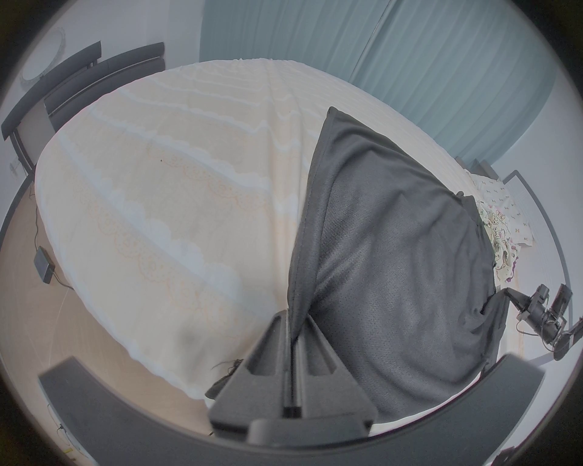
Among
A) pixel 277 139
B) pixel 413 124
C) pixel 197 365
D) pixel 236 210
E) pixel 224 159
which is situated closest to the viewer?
pixel 197 365

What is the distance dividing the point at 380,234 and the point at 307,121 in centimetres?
20.1

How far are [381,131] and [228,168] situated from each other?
40.3cm

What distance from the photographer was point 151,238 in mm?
86

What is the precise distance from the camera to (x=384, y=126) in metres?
0.372

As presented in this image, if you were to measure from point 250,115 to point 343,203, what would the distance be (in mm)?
173

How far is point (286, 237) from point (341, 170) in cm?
10.5

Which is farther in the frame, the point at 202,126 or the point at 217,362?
the point at 202,126

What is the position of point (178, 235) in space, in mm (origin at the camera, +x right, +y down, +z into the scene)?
(-75, 2, 92)

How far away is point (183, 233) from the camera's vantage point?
0.094 m

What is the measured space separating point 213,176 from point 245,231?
0.194 ft

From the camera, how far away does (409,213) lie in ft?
0.530

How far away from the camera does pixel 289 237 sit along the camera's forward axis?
4.40 inches

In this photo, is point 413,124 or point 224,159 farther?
point 413,124

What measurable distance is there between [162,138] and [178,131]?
20 millimetres

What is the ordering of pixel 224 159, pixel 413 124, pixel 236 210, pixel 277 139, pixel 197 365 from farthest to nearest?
pixel 413 124, pixel 277 139, pixel 224 159, pixel 236 210, pixel 197 365

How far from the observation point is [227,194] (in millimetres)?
115

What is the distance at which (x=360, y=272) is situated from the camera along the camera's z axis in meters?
0.110

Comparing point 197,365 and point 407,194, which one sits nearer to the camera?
point 197,365

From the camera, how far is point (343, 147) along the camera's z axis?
0.182 metres

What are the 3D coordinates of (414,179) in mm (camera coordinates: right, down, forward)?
(204, -88, 210)

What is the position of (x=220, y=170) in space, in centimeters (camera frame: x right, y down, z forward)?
(-6.0, -5.4, 12.4)

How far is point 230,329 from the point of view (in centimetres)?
7.7
